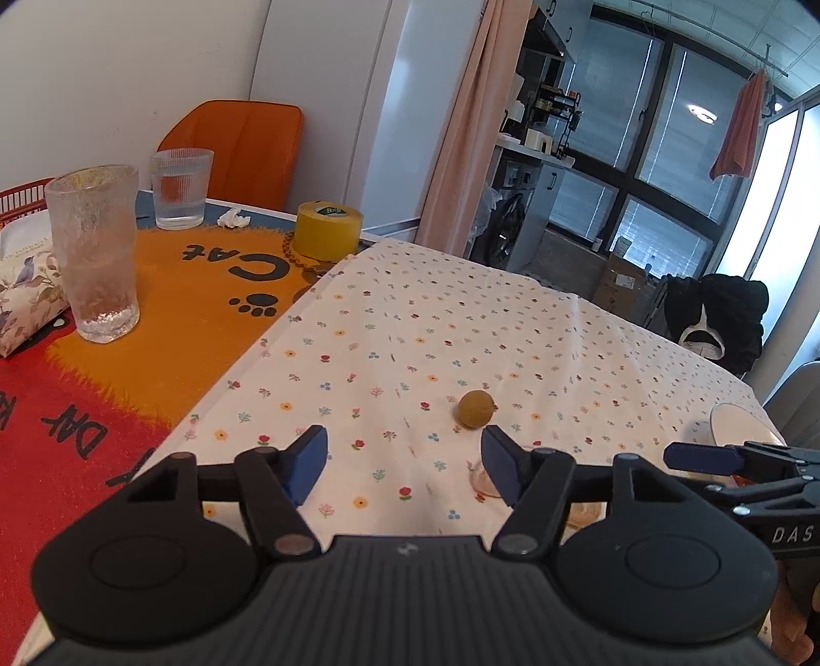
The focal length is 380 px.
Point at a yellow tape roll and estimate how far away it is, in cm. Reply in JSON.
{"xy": [328, 230], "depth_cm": 40.3}
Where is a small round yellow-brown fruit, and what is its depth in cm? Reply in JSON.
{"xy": [476, 408], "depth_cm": 24.9}
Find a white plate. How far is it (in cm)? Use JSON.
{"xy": [724, 426], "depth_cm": 29.1}
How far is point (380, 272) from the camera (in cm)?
39.1
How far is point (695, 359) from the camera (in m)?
0.48
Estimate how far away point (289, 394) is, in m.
0.24
